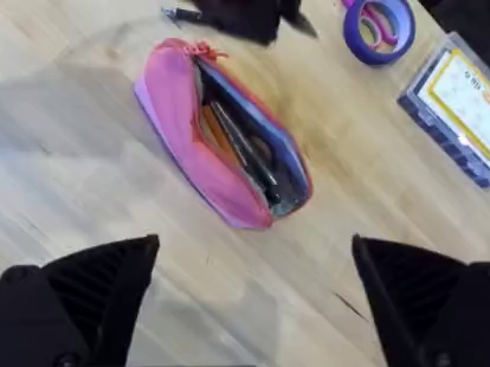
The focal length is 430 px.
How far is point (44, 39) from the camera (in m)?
0.46
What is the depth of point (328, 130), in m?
0.56
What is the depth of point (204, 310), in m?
0.48
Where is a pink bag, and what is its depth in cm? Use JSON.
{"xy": [184, 75], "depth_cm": 41.7}
